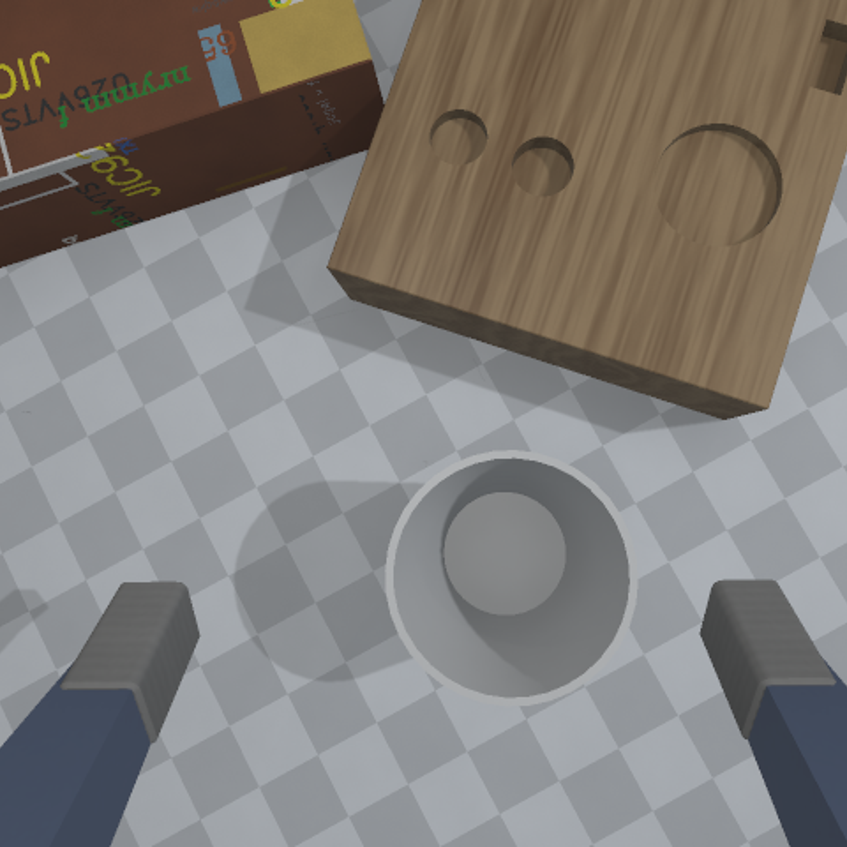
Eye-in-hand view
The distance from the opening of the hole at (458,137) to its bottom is 0.7 centimetres.
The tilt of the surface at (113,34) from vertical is 90°.
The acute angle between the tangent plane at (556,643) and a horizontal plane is 80°.
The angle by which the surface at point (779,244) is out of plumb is 90°.
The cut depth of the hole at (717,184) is 0.6 centimetres.
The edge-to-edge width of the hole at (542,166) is 2.6 centimetres.
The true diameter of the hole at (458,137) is 2.5 centimetres.
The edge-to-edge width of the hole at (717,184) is 5.4 centimetres.
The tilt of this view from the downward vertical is 7°.
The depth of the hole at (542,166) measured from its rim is 1.0 centimetres.
